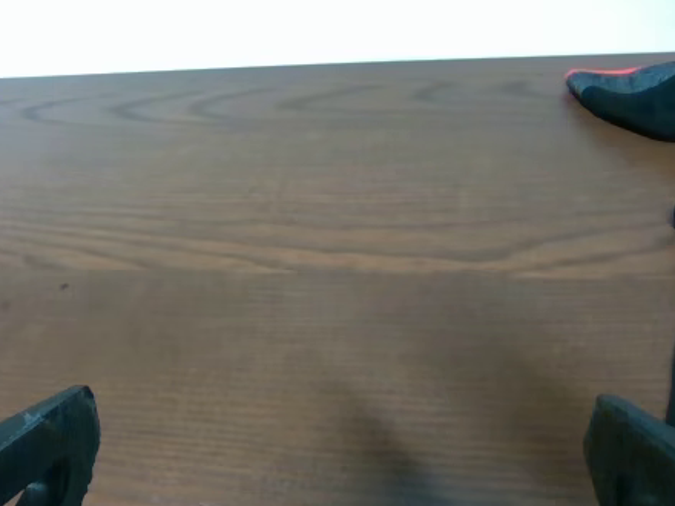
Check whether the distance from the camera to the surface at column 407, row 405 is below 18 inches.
Yes
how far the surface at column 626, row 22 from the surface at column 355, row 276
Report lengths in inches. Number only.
16.9
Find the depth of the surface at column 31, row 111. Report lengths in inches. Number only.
22.1
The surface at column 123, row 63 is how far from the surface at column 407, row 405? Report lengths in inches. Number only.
22.3
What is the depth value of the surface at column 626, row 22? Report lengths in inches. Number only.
20.0
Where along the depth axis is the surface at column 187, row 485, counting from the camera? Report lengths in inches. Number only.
9.1
